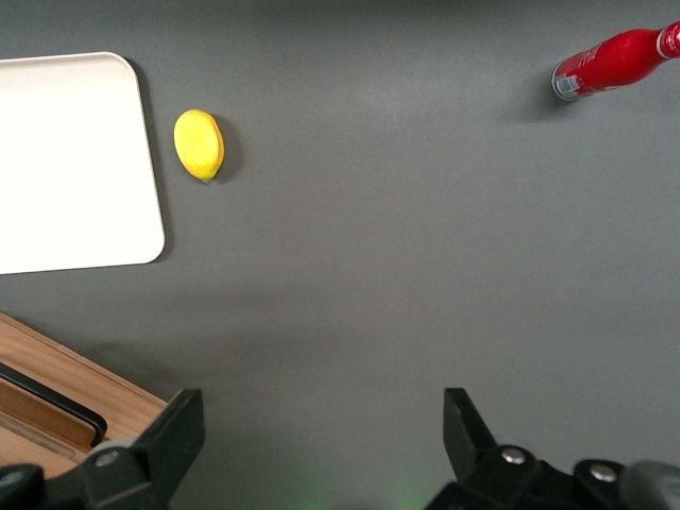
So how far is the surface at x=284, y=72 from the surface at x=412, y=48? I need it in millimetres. Approx. 165 mm
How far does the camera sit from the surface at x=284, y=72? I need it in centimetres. Approx. 51.7 cm
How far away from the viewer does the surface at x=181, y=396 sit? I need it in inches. Approx. 5.3 in
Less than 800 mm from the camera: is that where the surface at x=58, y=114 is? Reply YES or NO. YES
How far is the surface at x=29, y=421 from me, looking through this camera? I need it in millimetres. Approx. 459 mm
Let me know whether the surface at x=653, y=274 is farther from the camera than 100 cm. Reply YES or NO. NO
